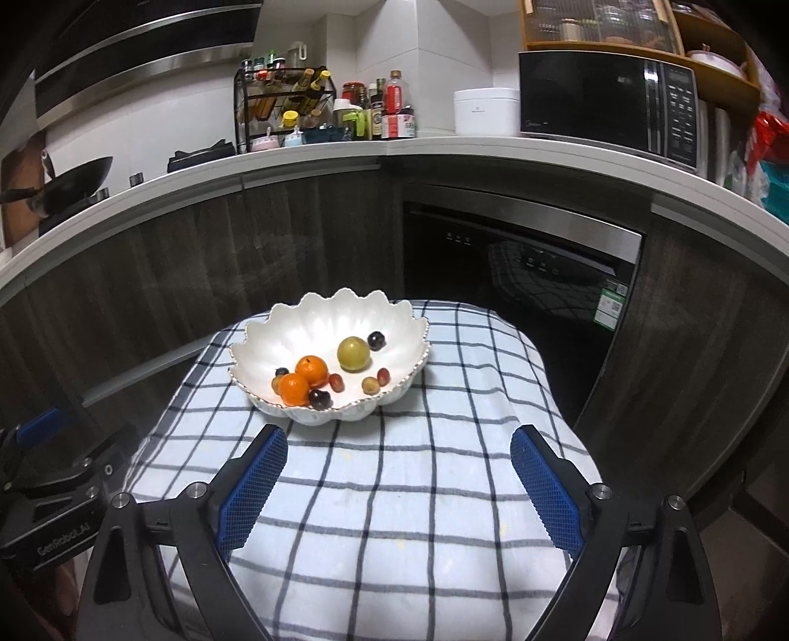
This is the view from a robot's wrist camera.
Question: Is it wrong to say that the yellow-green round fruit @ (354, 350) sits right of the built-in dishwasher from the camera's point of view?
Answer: Yes.

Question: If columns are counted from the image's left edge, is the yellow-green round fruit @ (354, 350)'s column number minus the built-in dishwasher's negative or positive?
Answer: Negative.

